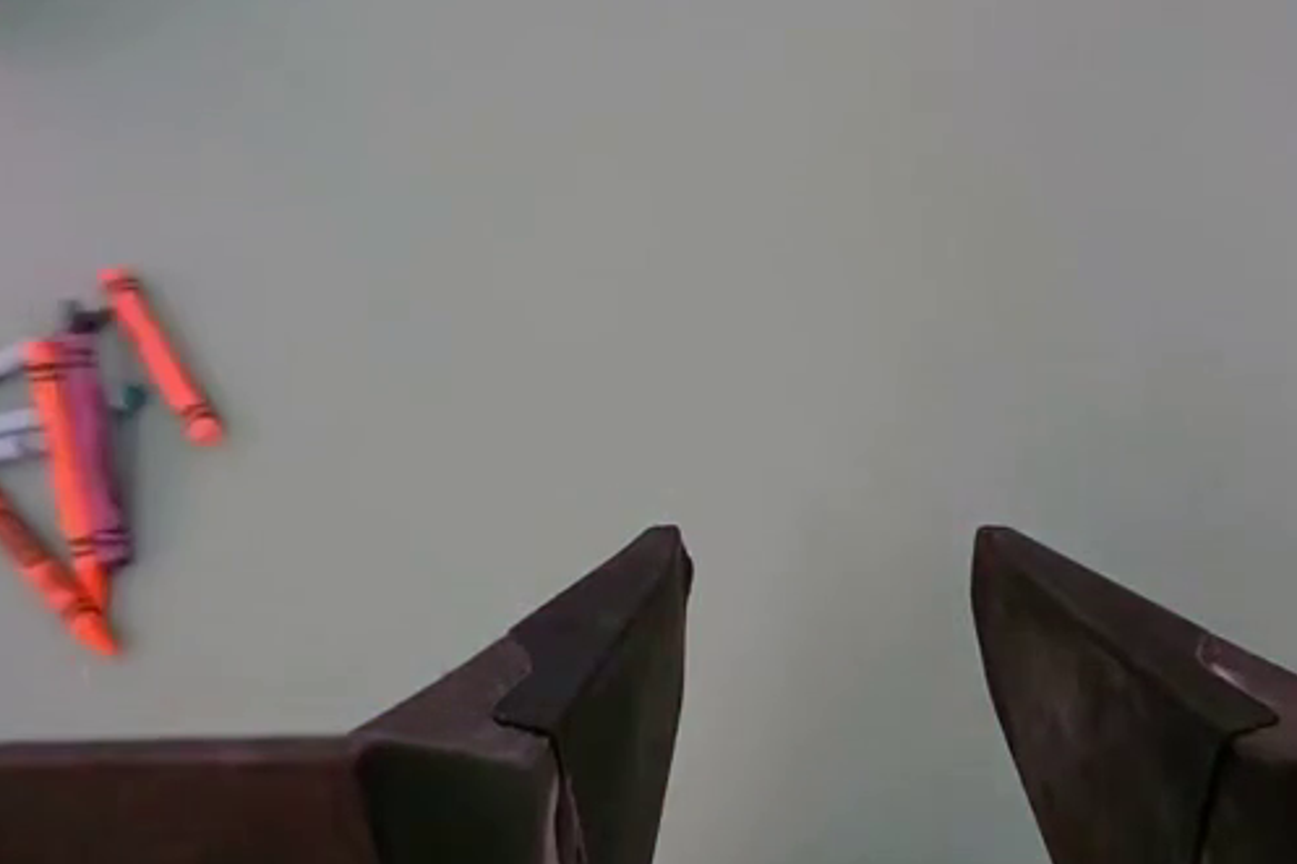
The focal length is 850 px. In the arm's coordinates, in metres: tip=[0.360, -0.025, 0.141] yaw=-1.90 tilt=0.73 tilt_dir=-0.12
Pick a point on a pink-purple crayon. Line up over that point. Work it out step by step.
Pink-purple crayon: pixel (79, 340)
Where the gripper would land: (878, 658)
Error right in the picture ≈ -0.258 m
Error up in the picture ≈ 0.106 m
Picture right, in the arm's axes = (cos(yaw), sin(yaw)) = (cos(-1.90), sin(-1.90)) = (-0.323, -0.946)
Picture up, in the arm's axes = (-sin(yaw), cos(yaw)) = (0.946, -0.323)
Move = error right · picture right + error up · picture up = -0.258 · (-0.323, -0.946) + 0.106 · (0.946, -0.323) = (0.184, 0.210) m
New position = tip + move = (0.360, -0.025) + (0.184, 0.210) = (0.544, 0.185) m
Length of the move = √(0.184² + 0.210²) = 0.279 m
Lined up already (within 0.02 m)? 0.279 ≥ 0.02, so no
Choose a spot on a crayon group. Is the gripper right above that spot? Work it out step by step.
Crayon group: pixel (56, 429)
Where the gripper would land: (878, 658)
Error right in the picture ≈ -0.258 m
Error up in the picture ≈ 0.075 m
Picture right, in the arm's axes = (cos(yaw), sin(yaw)) = (cos(-1.90), sin(-1.90)) = (-0.323, -0.946)
Picture up, in the arm's axes = (-sin(yaw), cos(yaw)) = (0.946, -0.323)
Move = error right · picture right + error up · picture up = -0.258 · (-0.323, -0.946) + 0.075 · (0.946, -0.323) = (0.154, 0.220) m
New position = tip + move = (0.360, -0.025) + (0.154, 0.220) = (0.514, 0.195) m
Length of the move = √(0.154² + 0.220²) = 0.269 m
Lined up (within 0.02 m)? 0.269 ≥ 0.02, so no
